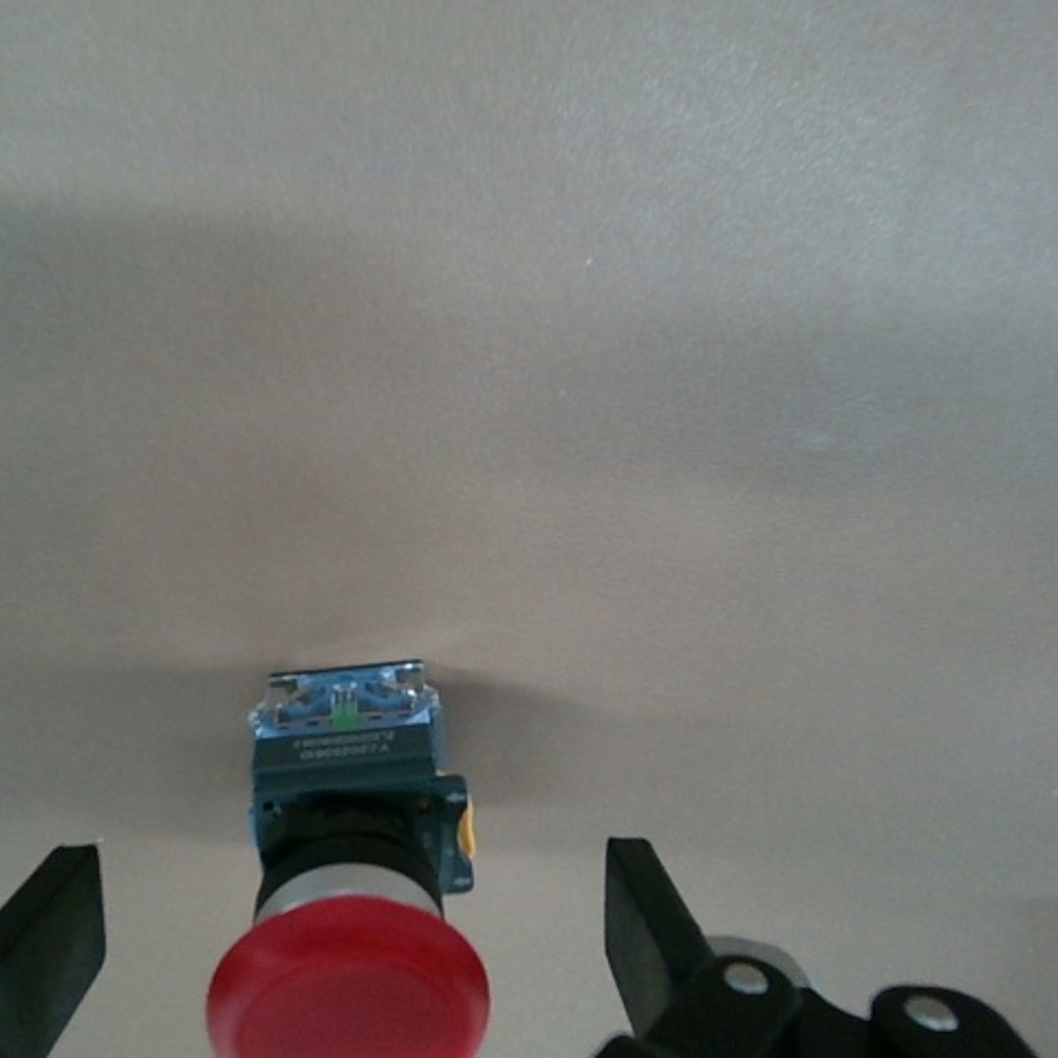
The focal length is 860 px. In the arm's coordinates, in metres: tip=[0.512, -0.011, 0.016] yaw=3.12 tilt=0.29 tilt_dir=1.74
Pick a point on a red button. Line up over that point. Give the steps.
Red button: at (349, 1006)
Where the gripper would land: (358, 779)
Error right in the image ~ 0.000 m
Error up in the image ~ 0.022 m (as if seen from straight overhead; perspective puts the point's pixel below the landing spot)
Image right, in the arm's axes = (cos(yaw), sin(yaw)) = (cos(3.12), sin(3.12)) = (-1.000, 0.022)
Image up, in the arm's axes = (-sin(yaw), cos(yaw)) = (-0.022, -1.000)
Move = error right * image right + error up * image up = 0.000 * (-1.000, 0.022) + 0.022 * (-0.022, -1.000) = (0.000, -0.022) m
Goal = tip + move = (0.512, -0.011) + (0.000, -0.022) = (0.512, -0.033) m
Length of the move = sqrt(0.000**2 + (-0.022)**2) = 0.022 m
Lined up before the move (within 0.02 m)? 0.022 >= 0.02, so no
